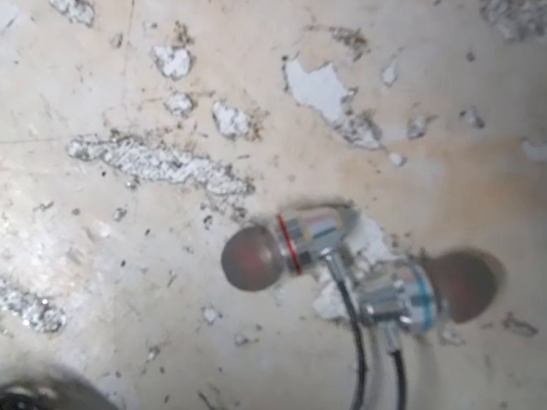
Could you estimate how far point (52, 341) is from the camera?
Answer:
4.2 inches
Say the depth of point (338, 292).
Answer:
4.3 inches
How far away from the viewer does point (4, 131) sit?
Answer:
4.1 inches
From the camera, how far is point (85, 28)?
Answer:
4.2 inches
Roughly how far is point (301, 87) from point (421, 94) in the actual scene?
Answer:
0.9 inches
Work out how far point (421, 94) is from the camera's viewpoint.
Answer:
4.3 inches
